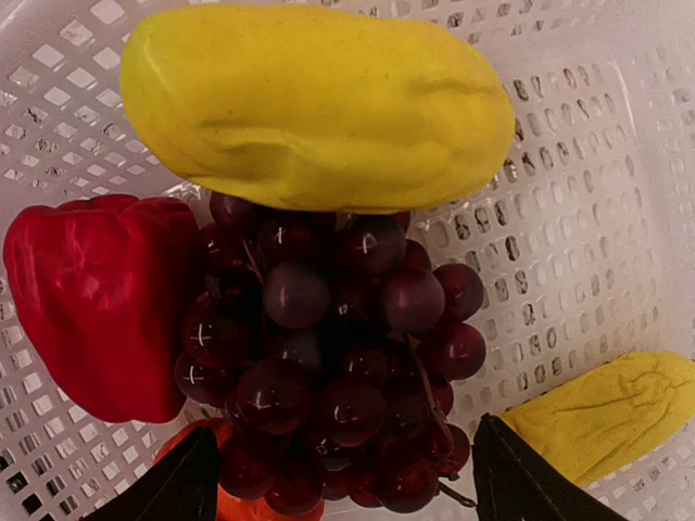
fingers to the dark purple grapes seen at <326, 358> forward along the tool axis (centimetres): 2
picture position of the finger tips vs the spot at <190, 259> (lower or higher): lower
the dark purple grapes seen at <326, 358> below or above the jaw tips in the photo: above
